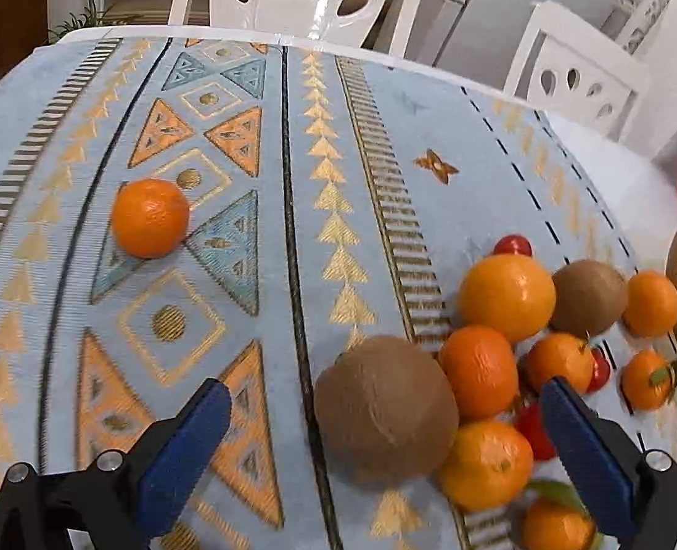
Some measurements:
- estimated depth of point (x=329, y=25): 48 cm
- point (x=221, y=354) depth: 17 cm
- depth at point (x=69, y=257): 17 cm
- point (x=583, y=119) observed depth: 60 cm
